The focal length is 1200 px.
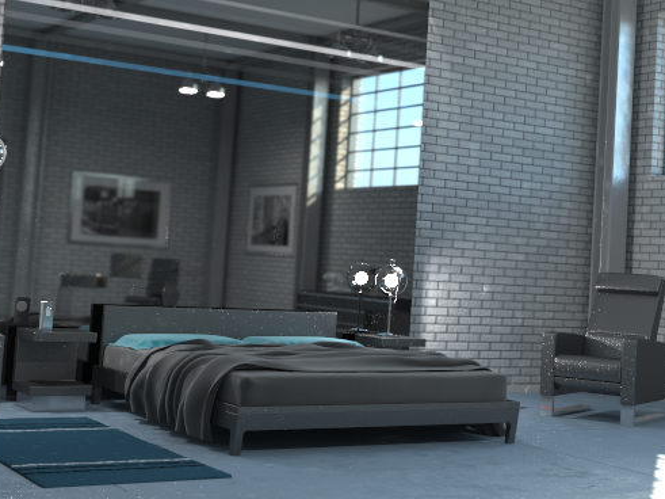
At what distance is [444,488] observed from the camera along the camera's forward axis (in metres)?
5.81

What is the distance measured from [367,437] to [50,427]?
6.07 ft

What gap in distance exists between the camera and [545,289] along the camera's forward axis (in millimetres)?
10739

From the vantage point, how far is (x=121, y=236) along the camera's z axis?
8601 millimetres

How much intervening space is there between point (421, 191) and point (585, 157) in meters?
1.87

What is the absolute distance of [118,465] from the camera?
19.6ft

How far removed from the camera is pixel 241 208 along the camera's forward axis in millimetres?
9056

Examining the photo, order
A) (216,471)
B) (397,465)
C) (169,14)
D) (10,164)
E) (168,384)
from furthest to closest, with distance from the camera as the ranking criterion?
(169,14)
(10,164)
(168,384)
(397,465)
(216,471)

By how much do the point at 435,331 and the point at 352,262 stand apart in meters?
1.10

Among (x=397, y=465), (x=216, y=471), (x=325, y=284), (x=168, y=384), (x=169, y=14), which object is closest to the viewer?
(x=216, y=471)

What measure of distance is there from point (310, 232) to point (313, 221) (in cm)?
9

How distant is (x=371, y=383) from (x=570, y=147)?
15.4 ft

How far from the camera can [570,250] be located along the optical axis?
10.9 metres

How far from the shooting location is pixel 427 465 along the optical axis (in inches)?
254

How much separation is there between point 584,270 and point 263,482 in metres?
5.88

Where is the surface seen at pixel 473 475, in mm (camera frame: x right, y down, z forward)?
(728, 1159, 6230)

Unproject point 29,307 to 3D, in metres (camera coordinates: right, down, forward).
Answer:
(-2.02, 0.38, 8.30)

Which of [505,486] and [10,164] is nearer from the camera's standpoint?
[505,486]

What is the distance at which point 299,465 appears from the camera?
6.28m

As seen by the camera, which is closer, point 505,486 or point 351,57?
point 505,486

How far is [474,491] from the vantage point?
578cm

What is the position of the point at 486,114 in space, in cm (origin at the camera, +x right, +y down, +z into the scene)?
(135, -117, 1037)

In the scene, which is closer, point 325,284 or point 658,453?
point 658,453
